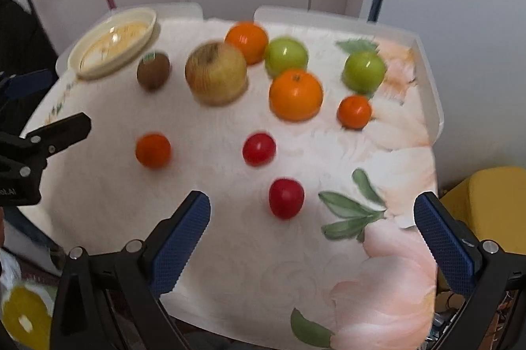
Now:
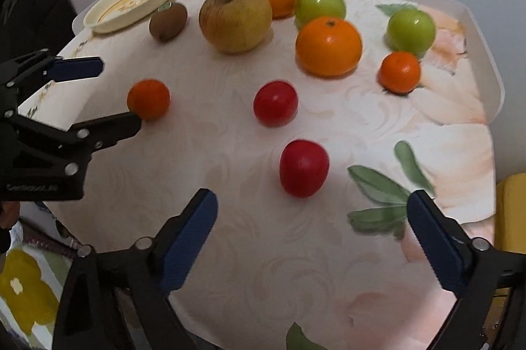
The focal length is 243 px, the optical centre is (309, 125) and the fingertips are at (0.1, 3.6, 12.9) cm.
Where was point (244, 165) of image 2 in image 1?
[241, 199]
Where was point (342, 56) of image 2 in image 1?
[307, 103]
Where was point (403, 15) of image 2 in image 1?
[358, 58]
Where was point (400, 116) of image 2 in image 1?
[356, 148]
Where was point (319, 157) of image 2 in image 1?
[296, 189]
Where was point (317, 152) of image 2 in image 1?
[294, 186]
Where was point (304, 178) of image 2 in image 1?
[287, 205]
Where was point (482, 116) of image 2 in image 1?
[426, 139]
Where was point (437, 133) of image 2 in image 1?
[386, 158]
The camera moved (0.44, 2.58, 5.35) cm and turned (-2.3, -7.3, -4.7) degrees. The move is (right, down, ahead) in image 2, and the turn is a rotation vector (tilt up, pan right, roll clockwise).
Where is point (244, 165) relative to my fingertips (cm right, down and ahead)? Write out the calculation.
In image 1: (241, 199)
Lens distortion: too large to triangulate
Estimated depth ≈ 15.6 cm
Right of the camera ≈ -4.4 cm
Down from the camera ≈ 2.7 cm
From the fingertips = (right, down, depth) − fingertips = (-4.4, 2.7, 15.6) − (0.1, 3.6, 12.9) = (-4.5, -0.9, 2.7) cm
Would closing now pinch that exact spot? no
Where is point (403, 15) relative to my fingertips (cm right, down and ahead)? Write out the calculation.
In image 1: (358, 58)
Lens distortion: too large to triangulate
Estimated depth ≈ 20.6 cm
Right of the camera ≈ 9.1 cm
Down from the camera ≈ -10.7 cm
From the fingertips = (right, down, depth) − fingertips = (9.1, -10.7, 20.6) − (0.1, 3.6, 12.9) = (9.0, -14.3, 7.7) cm
Would closing now pinch that exact spot? no
